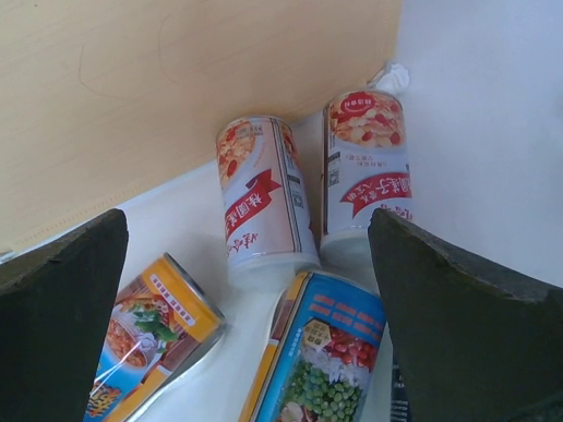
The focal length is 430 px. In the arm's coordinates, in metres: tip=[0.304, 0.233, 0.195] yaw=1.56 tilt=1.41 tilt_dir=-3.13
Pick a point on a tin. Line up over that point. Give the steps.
Tin: pixel (318, 361)
Where the gripper would land: (287, 302)
Gap right in the image ≈ 0.016 m
Gap up in the image ≈ -0.035 m
Image right, in the arm's axes = (cos(yaw), sin(yaw)) = (cos(1.56), sin(1.56)) = (0.011, 1.000)
Image up, in the arm's axes = (-sin(yaw), cos(yaw)) = (-1.000, 0.011)
Move = gap right × image right + gap up × image up = 0.016 × (0.011, 1.000) + (-0.035) × (-1.000, 0.011) = (0.035, 0.016) m
Goal = tip + move = (0.304, 0.233) + (0.035, 0.016) = (0.339, 0.249) m
Distance to move = √(0.035² + 0.016²) = 0.038 m
Lined up to begin with (within 0.02 m)? 0.038 ≥ 0.02, so no
